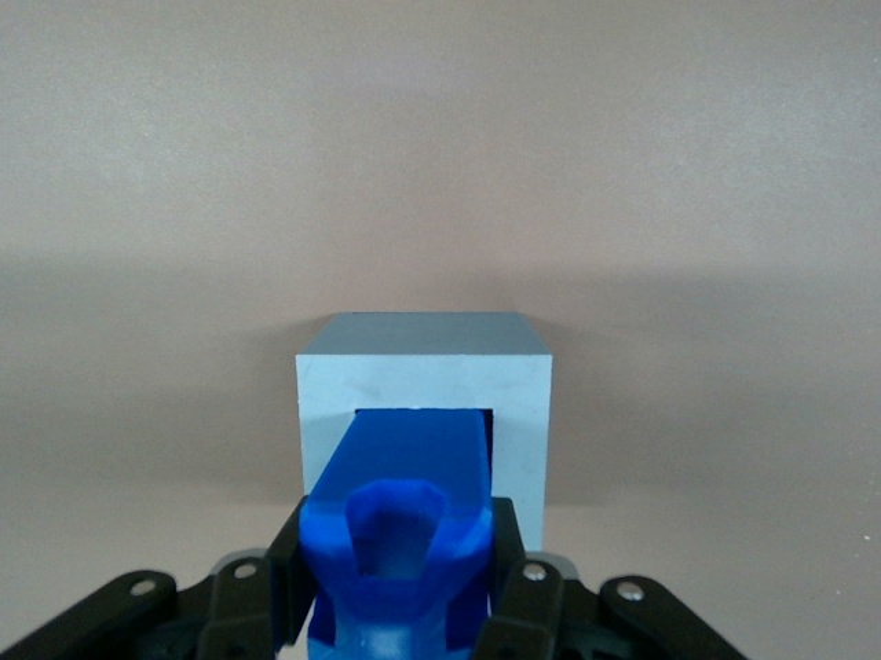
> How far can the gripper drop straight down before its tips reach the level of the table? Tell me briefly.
The tool tip's height over the table is 4.7 in.
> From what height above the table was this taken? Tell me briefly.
The lens's height over the table is 10.2 in.
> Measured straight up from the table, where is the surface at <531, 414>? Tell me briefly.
Relative to the table, the height of the surface at <531, 414> is 3.1 in.
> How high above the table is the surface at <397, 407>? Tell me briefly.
The surface at <397, 407> is 3.1 in above the table.
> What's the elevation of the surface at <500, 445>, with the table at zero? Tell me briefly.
The surface at <500, 445> is 3.1 in above the table.
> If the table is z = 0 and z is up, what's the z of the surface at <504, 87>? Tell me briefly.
The surface at <504, 87> is 0.0 in above the table.
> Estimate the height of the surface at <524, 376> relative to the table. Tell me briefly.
The surface at <524, 376> is 3.1 in above the table.
